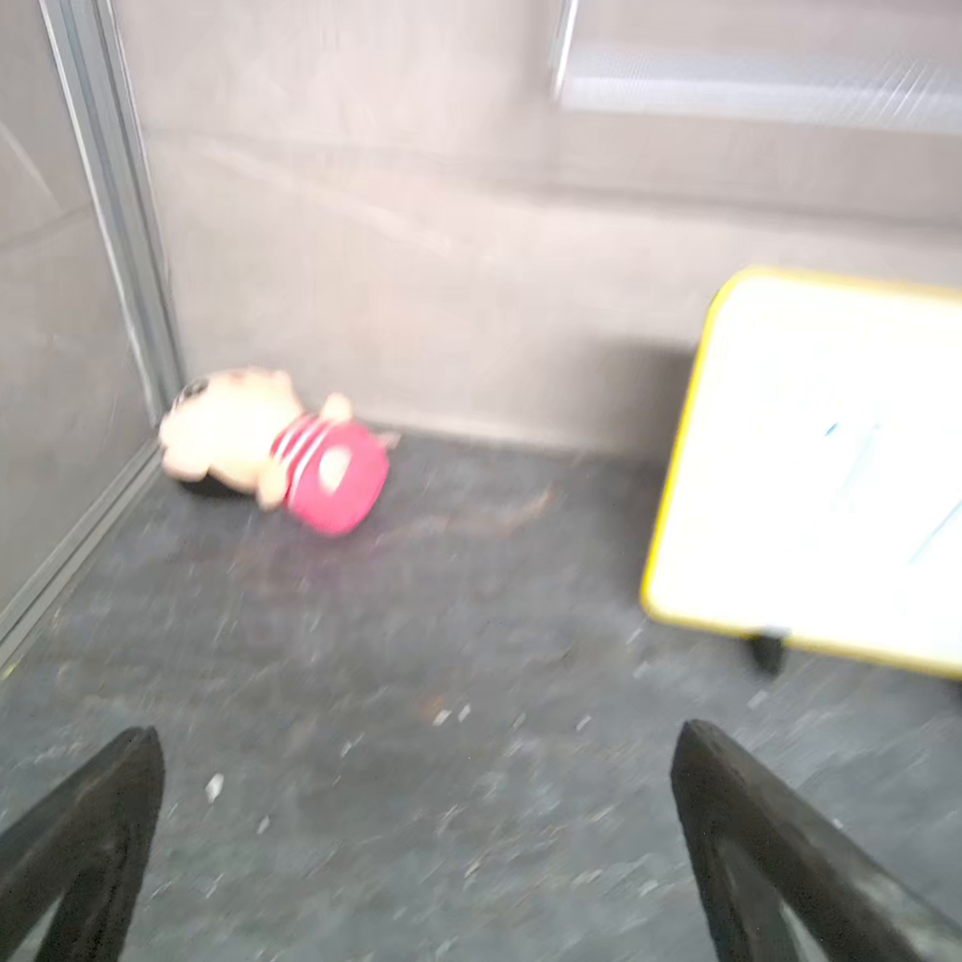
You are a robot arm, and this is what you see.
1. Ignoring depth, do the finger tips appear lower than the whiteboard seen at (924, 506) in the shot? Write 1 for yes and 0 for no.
1
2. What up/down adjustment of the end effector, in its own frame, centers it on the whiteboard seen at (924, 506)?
0.081m down
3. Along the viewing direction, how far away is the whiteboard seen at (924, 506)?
0.322m
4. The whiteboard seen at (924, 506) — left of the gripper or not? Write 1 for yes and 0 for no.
0
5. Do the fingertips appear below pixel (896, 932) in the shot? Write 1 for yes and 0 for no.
0
